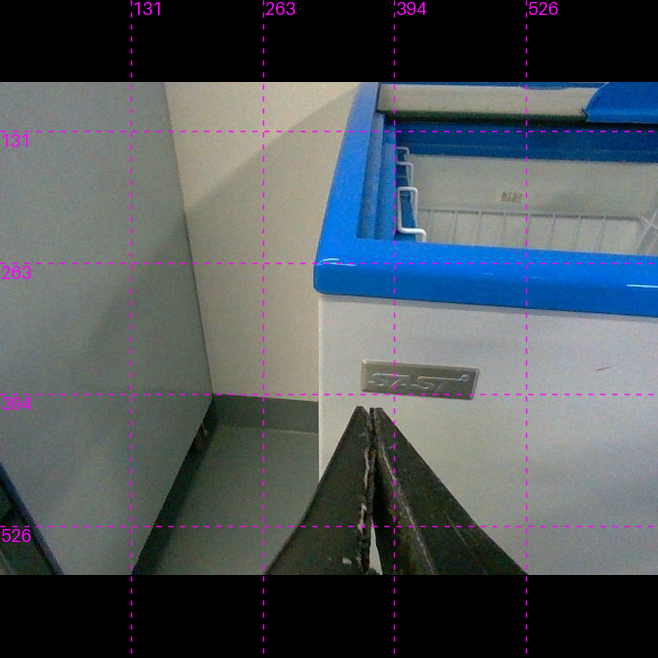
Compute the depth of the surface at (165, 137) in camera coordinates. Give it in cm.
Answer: approximately 77.1 centimeters
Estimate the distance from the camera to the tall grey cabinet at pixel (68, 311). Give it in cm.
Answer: approximately 56.2 centimeters
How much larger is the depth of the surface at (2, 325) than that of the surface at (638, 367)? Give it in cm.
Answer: approximately 20.7 centimeters
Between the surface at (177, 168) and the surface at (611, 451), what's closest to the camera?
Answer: the surface at (611, 451)
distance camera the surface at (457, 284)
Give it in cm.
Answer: approximately 23.9 centimeters
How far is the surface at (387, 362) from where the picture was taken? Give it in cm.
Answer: approximately 27.5 centimeters
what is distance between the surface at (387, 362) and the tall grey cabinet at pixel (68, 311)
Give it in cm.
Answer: approximately 46.6 centimeters
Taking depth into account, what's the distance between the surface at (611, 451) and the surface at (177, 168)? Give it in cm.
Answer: approximately 80.0 centimeters
